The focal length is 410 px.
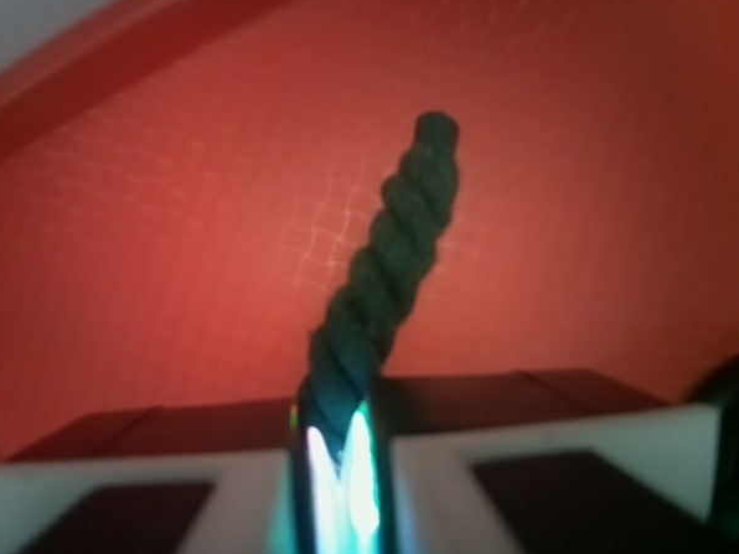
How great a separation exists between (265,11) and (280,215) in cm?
7.0

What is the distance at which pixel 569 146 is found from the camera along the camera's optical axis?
140mm

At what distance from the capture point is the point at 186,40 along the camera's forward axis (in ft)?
0.426

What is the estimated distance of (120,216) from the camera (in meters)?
0.128

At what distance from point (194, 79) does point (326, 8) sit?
0.051 m

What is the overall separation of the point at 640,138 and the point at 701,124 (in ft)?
0.089

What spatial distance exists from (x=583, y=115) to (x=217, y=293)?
0.448 ft

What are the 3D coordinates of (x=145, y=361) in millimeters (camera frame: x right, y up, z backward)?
(-73, -28, -128)

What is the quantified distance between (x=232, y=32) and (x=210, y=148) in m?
0.041

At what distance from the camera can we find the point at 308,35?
5.29 inches

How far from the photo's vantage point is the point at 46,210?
0.126 meters

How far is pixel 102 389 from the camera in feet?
0.413

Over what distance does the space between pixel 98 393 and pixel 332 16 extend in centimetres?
14.9

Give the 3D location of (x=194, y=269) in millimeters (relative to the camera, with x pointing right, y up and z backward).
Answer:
(-57, 3, -130)

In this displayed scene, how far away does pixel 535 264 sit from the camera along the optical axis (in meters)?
0.138

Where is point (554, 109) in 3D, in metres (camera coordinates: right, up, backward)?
(0.063, 0.057, -0.140)

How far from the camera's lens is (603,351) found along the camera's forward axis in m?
0.138

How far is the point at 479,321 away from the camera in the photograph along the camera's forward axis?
0.136m
